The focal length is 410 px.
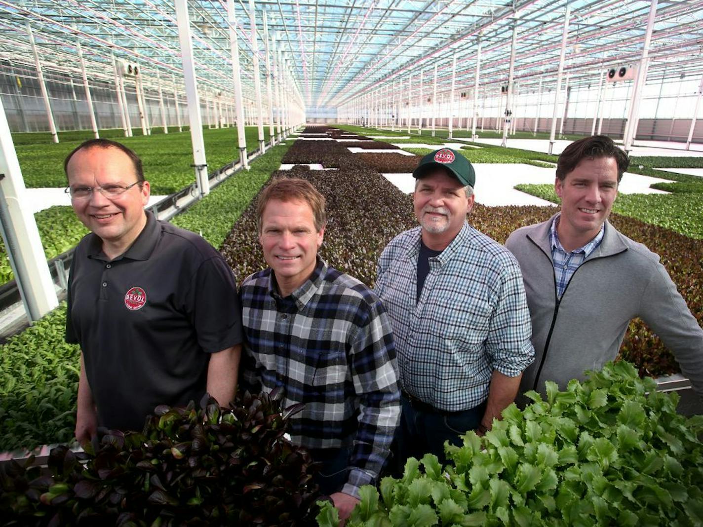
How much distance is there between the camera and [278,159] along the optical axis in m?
19.8

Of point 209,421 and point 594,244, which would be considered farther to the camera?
point 594,244

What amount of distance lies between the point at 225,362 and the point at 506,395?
153 centimetres

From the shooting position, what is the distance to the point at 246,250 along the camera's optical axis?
5.61 meters

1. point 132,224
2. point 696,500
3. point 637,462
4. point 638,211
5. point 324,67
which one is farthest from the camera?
point 324,67

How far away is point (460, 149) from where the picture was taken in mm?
25906

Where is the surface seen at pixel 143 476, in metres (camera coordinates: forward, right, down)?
(1.26, -0.64, 0.66)

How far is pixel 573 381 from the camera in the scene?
81.3 inches

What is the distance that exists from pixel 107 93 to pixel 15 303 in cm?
5241

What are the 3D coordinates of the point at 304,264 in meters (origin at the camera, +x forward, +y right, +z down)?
(1.77, -0.20, 0.00)

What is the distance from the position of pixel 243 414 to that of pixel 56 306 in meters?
4.52

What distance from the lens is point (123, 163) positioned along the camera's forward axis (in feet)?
6.17

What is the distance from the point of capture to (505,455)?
154 cm

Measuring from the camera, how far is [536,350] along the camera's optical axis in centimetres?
242

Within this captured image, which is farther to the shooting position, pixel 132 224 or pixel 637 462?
pixel 132 224

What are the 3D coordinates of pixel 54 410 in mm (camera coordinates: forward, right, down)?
(2891, -2104, 1044)

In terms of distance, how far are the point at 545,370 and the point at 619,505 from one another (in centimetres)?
106

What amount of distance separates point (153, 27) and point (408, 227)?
27.1 metres

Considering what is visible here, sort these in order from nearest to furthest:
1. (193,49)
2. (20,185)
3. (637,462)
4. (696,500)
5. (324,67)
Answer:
(696,500) < (637,462) < (20,185) < (193,49) < (324,67)

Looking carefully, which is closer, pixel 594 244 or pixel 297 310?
pixel 297 310

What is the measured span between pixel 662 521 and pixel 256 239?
18.1 feet

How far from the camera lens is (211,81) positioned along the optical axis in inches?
1870

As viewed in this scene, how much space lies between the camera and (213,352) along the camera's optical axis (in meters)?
1.92
